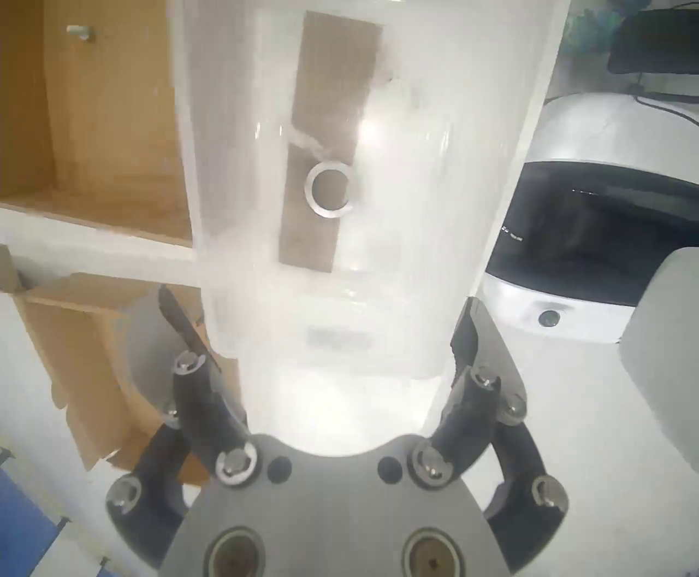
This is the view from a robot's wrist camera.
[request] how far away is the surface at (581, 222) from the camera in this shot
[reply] 23.4 in
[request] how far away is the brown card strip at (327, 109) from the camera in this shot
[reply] 8.8 in
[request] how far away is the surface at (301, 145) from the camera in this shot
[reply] 9.4 in
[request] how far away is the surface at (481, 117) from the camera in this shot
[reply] 8.5 in
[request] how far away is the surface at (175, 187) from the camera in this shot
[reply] 10.1 in
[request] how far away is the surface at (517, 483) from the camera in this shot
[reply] 2.7 in
